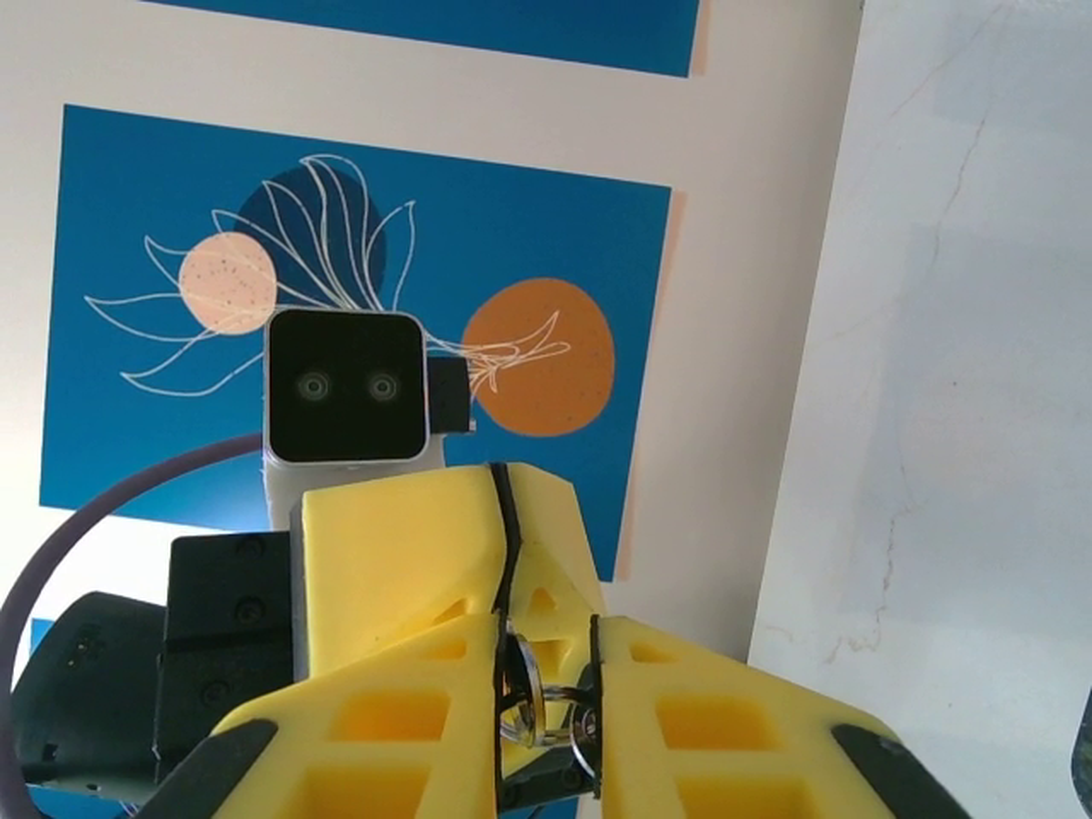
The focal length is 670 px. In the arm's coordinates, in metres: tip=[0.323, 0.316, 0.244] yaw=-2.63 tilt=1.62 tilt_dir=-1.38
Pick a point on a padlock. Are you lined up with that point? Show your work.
Padlock: pixel (538, 697)
Where the gripper would land if lowered vertically: (552, 649)
Offset right in the picture ~ -0.010 m
Offset up in the picture ~ 0.006 m (measured in the arm's xy plane; from this camera angle, the point appears below the landing spot)
Picture right, in the arm's axes = (cos(yaw), sin(yaw)) = (cos(-2.63), sin(-2.63)) = (-0.872, -0.490)
Picture up, in the arm's axes = (-sin(yaw), cos(yaw)) = (0.490, -0.872)
Move = offset right * picture right + offset up * picture up = -0.010 * (-0.872, -0.490) + 0.006 * (0.490, -0.872) = (0.012, 0.000) m
New position = tip + move = (0.323, 0.316) + (0.012, 0.000) = (0.335, 0.316) m
Distance to move = sqrt(0.012**2 + 0.000**2) = 0.012 m
Lined up (within 0.02 m)? 0.012 < 0.02, so yes
